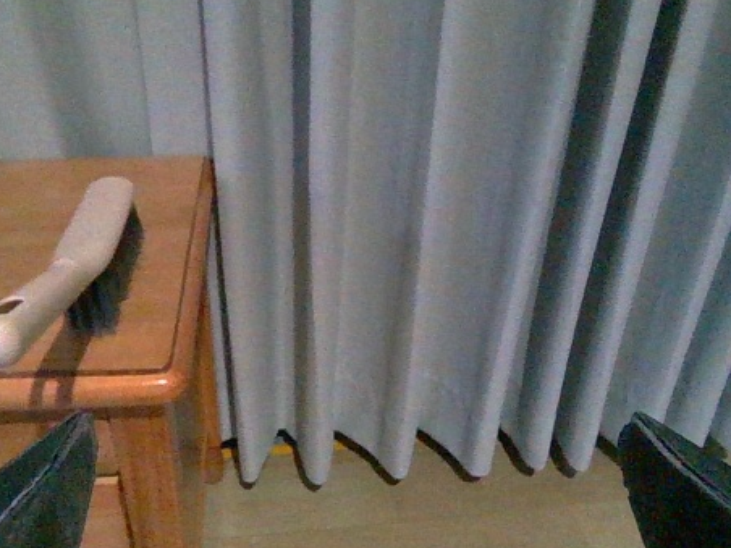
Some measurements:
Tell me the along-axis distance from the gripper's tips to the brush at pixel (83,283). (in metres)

0.273 metres

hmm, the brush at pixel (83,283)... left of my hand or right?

left

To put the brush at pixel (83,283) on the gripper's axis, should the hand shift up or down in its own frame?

down

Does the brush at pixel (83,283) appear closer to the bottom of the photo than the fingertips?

no

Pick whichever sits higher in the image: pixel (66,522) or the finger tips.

the finger tips

